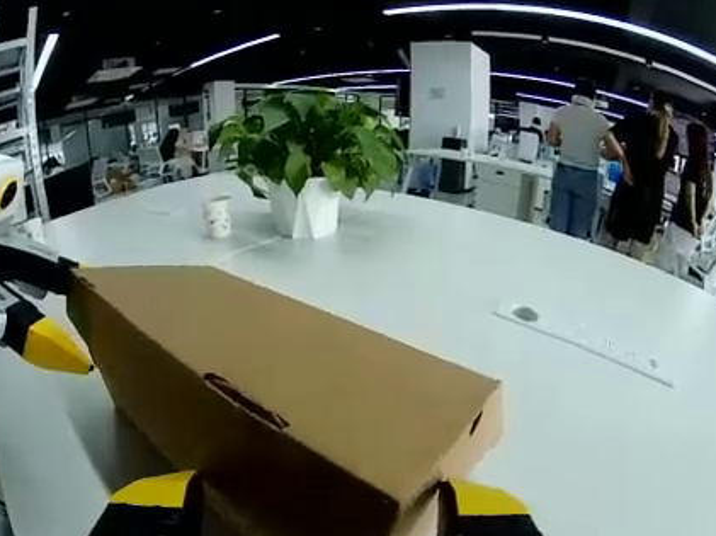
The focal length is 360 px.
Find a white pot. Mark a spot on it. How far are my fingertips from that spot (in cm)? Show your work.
Where the fingertips would meet: pixel (347, 458), depth: about 12.8 cm
White pot: pixel (308, 215), depth: about 69.2 cm
Forward = object depth - fingertip depth = 69.2 - 12.8 = 56.4 cm
Right of the fingertips: about -2.8 cm
Down from the fingertips: about -24.7 cm
Straight-line distance = sqrt(forward^2 + right^2 + down^2) = sqrt(56.4^2 + (-2.8)^2 + (-24.7)^2) = 61.6 cm
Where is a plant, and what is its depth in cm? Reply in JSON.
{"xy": [296, 136], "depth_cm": 58.3}
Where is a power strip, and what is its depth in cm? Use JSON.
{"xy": [519, 315], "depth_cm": 44.3}
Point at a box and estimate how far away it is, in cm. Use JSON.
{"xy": [318, 496], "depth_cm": 8.4}
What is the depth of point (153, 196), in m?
1.335
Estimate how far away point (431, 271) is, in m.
0.572
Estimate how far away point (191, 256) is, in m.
0.659
